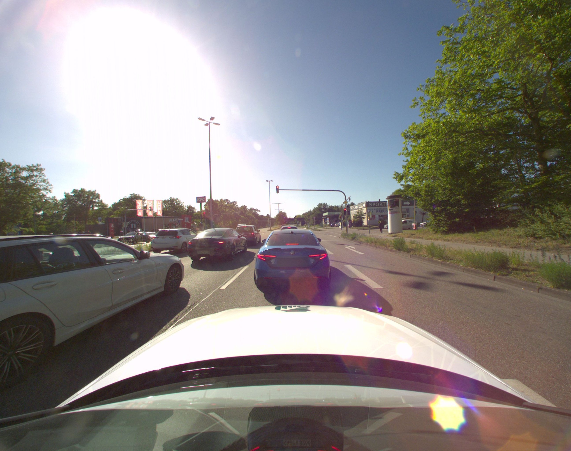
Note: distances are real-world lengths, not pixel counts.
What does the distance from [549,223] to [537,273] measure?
6.88m

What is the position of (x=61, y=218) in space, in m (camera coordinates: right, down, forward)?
(-83.73, -2.25, 78.42)

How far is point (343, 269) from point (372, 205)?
51809mm

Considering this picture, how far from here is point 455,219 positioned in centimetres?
1383

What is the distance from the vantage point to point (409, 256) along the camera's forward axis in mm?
9896

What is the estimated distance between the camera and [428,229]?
18.3 m

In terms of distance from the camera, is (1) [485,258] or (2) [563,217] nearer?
(1) [485,258]

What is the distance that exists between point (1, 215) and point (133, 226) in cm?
5324

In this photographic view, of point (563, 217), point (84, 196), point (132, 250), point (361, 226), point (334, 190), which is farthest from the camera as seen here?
point (84, 196)

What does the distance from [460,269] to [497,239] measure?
20.8 ft

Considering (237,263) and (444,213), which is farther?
(444,213)

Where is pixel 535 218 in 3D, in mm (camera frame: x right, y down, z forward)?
(11007, -275, 9564)

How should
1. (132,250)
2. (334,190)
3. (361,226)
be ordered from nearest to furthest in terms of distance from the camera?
(132,250) → (334,190) → (361,226)

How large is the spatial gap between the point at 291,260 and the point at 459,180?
14.9 metres

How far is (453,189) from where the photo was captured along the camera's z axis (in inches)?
535

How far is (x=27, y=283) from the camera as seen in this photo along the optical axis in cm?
227

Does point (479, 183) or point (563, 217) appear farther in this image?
point (479, 183)

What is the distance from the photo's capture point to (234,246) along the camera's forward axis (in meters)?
10.0

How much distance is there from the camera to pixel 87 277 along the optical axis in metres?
2.88

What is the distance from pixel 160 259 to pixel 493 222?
17.4 m

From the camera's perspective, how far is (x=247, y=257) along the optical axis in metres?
10.4

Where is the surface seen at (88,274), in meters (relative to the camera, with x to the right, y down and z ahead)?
(-2.73, 0.67, 2.90)

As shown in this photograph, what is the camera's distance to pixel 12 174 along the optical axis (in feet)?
62.2
